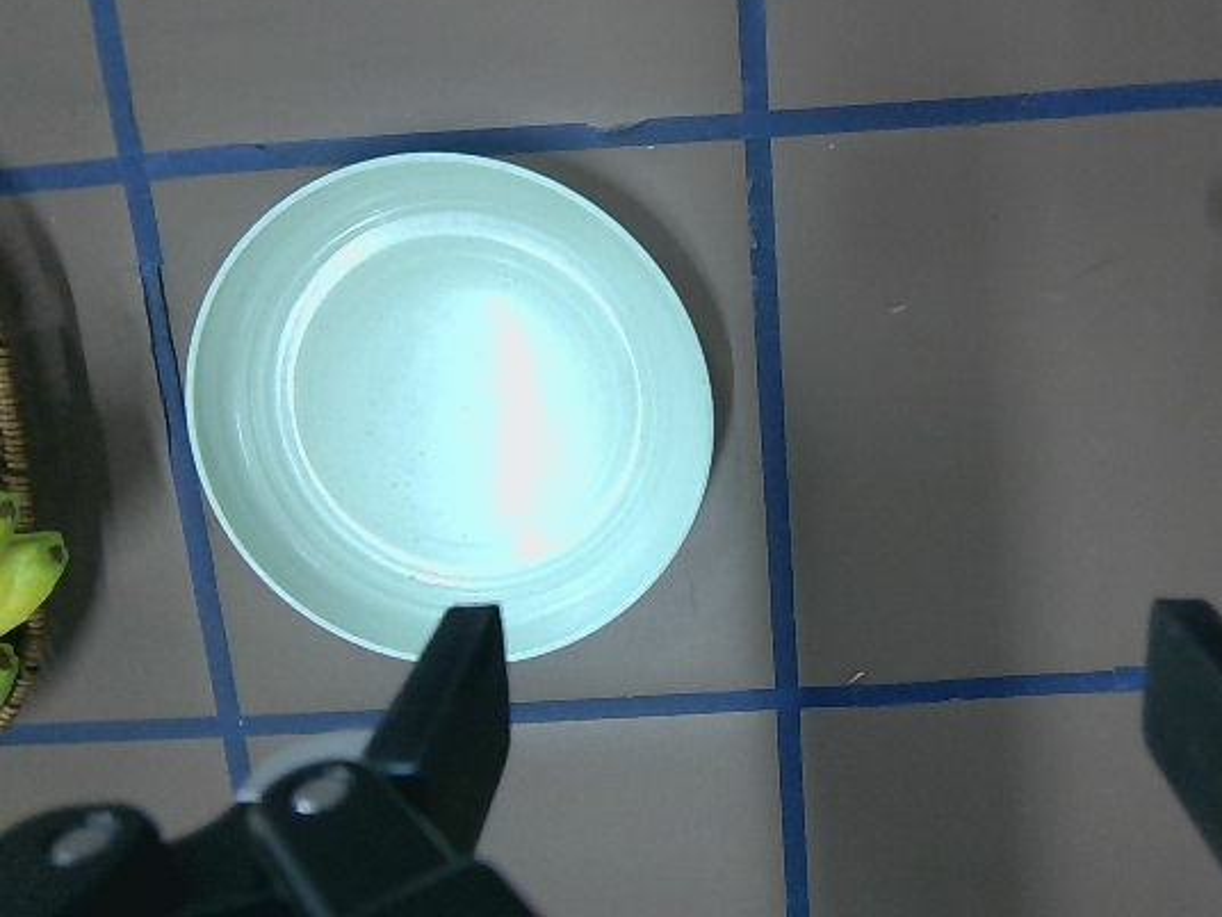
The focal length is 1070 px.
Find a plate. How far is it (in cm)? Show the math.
Pixel: (447, 379)
Edge pixels: (187, 400), (709, 410)
Apparent span = √((709 − 187)² + (410 − 400)²) = 522 px
Actual span ≈ 19.7 cm
Depth = focal length × actual span ÷ apparent span = 1070 × 19.7 ÷ 522 = 40.4 cm
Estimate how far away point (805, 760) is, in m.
0.458
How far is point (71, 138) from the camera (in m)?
0.405
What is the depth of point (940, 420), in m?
0.425
